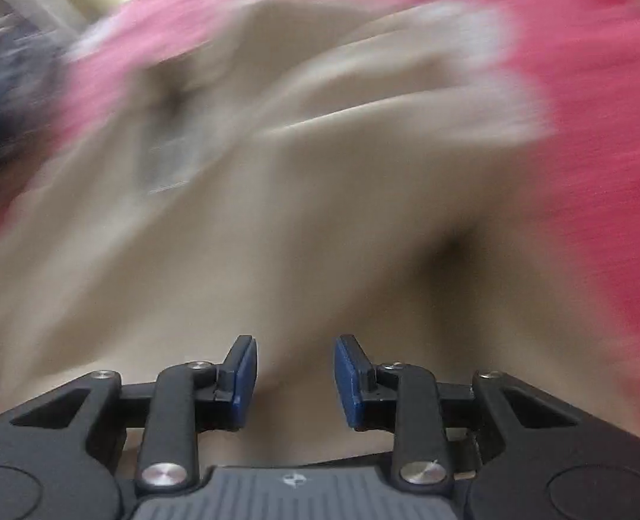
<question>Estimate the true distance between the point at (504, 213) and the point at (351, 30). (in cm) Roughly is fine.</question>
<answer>That's roughly 16 centimetres.</answer>
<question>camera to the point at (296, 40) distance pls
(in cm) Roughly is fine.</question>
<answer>29 centimetres, roughly.</answer>
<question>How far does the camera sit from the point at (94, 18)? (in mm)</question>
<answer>Maybe 1528 millimetres.</answer>
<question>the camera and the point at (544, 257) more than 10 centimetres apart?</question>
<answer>Yes.</answer>
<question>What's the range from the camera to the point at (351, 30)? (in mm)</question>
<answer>The depth is 270 millimetres.</answer>
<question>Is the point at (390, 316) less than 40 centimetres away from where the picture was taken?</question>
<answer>Yes.</answer>
